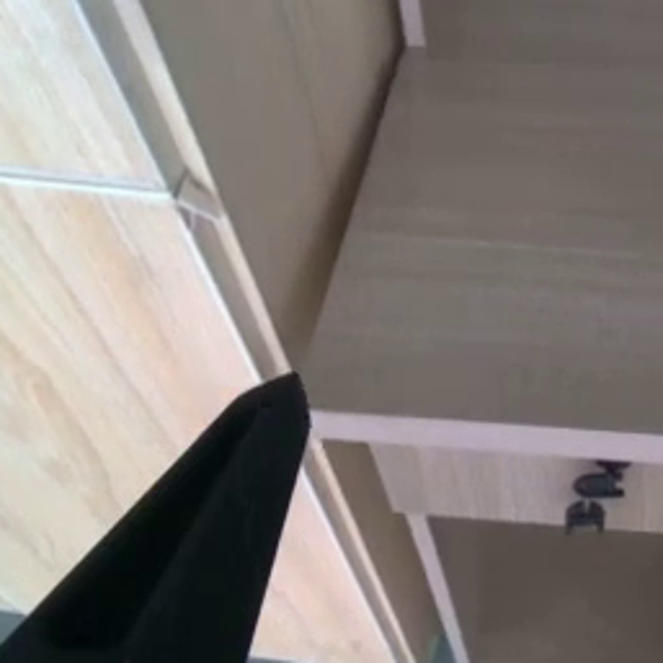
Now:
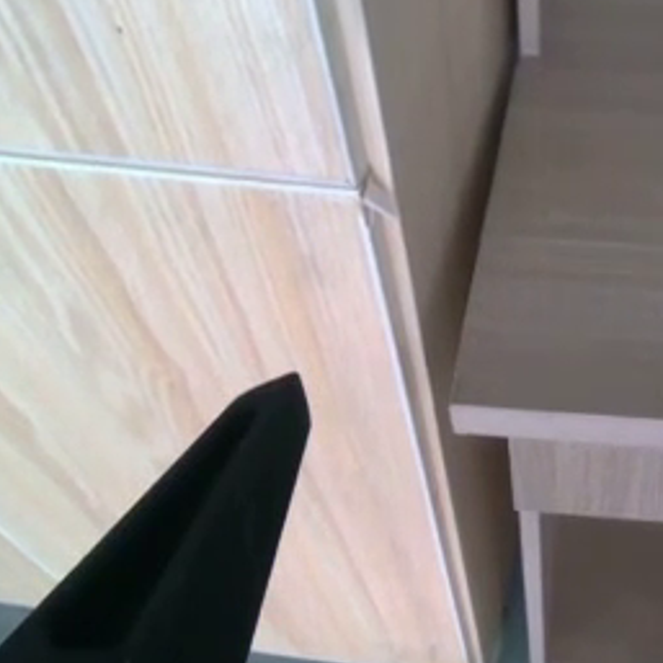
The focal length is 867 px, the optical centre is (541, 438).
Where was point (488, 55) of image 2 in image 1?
[362, 48]
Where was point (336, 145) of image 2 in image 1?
[137, 147]
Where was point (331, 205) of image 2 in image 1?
[147, 207]
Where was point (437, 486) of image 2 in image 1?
[322, 486]
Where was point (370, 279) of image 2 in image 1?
[203, 283]
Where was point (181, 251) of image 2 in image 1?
[12, 254]
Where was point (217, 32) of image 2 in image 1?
out of view
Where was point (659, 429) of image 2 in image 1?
[504, 435]
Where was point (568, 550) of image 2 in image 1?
[502, 545]
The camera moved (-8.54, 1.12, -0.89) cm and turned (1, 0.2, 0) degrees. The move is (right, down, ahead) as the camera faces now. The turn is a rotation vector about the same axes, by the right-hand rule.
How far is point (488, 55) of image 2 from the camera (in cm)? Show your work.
In image 1: (362, 48)
Lens distortion: small
Corrected for the turn = (362, 48) rotated by (-1, -0.2, 0) degrees = (360, 66)
Shift in x = 360 - 488 = -128 px
Pixels from centre = 360 - 541 = -181 px
Depth = (focal length * move right - pixels from centre * move ahead) / shift = (867 * (-8.54) - (-181) * (-0.89)) / (-128) = (-7404.18 - 161.09) / (-128) = -7565.27 / (-128) = 59.1 cm
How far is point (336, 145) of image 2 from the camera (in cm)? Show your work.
In image 1: (137, 147)
Lens distortion: small
Corrected for the turn = (137, 147) rotated by (-1, -0.2, 0) degrees = (136, 163)
Shift in x = 136 - 336 = -200 px
Pixels from centre = 136 - 541 = -405 px
Depth = (focal length * move right - pixels from centre * move ahead) / shift = (867 * (-8.54) - (-405) * (-0.89)) / (-200) = (-7404.18 - 360.45) / (-200) = -7764.63 / (-200) = 38.8 cm
